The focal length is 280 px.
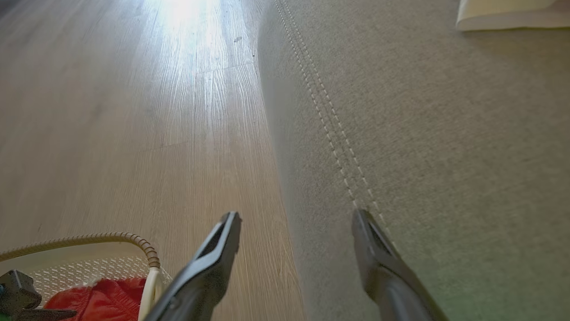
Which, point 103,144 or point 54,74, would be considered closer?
point 103,144

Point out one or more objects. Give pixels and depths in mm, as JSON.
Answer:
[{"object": "pale cushion", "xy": [540, 0], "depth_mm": 122}]

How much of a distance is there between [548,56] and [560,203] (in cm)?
7.4

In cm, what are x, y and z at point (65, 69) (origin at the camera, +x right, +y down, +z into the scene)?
(-76.5, -31.6, 98.6)

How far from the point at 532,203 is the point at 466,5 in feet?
0.35

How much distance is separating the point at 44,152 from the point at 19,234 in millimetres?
244

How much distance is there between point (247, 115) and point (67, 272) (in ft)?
1.55

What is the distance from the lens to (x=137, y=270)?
0.36 meters

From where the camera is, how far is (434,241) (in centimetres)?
10.3

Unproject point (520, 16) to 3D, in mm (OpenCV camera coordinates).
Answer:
(115, -71, 131)

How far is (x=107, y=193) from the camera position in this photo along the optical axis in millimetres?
590

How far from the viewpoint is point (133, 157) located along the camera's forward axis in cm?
65.1

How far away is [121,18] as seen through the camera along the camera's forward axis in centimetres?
123.7

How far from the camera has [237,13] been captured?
1.13 meters

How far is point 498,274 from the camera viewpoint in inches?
3.52

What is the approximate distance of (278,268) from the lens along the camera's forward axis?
1.450 ft

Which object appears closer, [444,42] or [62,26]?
[444,42]

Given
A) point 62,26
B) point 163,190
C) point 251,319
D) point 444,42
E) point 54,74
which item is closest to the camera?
point 444,42
